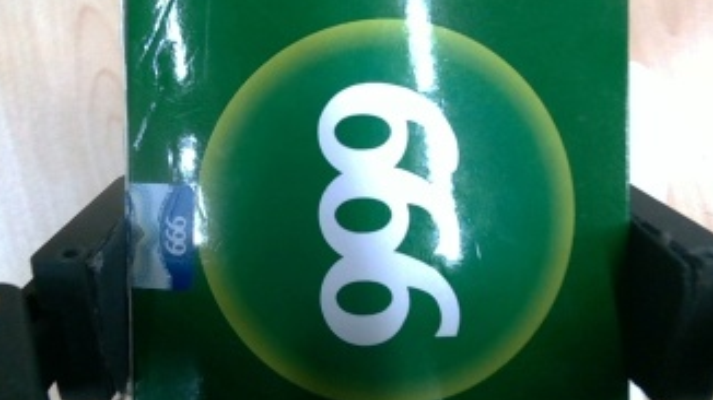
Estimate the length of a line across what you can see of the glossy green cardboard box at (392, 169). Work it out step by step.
Physical size ≈ 7.5 cm
Edges: (130, 169), (624, 169)
Size in pixels = 624 - 130 = 494 px
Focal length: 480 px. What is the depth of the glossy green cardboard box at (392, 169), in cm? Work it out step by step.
Depth = focal length * physical size / size in pixels = 480 * 7.5 / 494 = 7.3 cm
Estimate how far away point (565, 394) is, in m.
0.074
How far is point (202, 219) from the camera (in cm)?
7.0
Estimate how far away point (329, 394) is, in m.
0.073
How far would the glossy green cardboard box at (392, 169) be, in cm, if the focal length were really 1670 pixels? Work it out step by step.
Depth = focal length * physical size / size in pixels = 1670 * 7.5 / 494 = 25.4 cm
